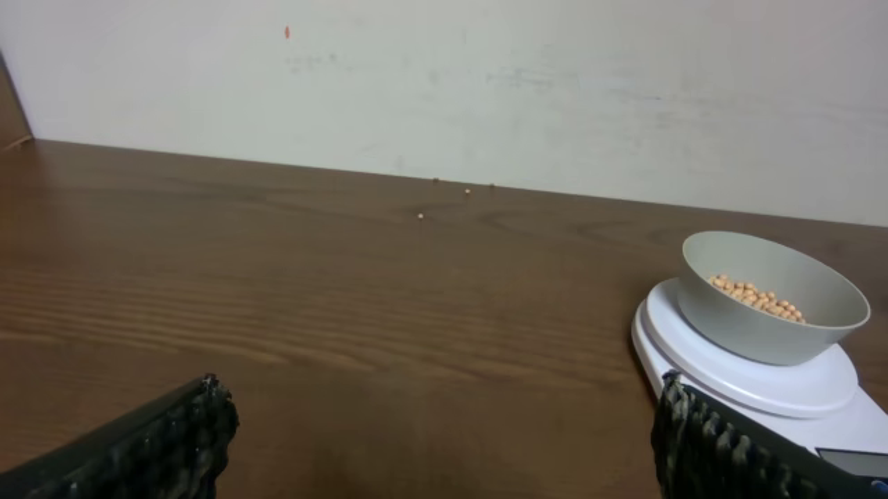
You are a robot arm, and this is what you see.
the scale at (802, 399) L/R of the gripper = right
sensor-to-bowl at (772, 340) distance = 28.7 cm
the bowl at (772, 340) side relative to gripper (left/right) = right
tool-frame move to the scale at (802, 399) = right: 22.8 cm; down: 13.8 cm; forward: 14.4 cm
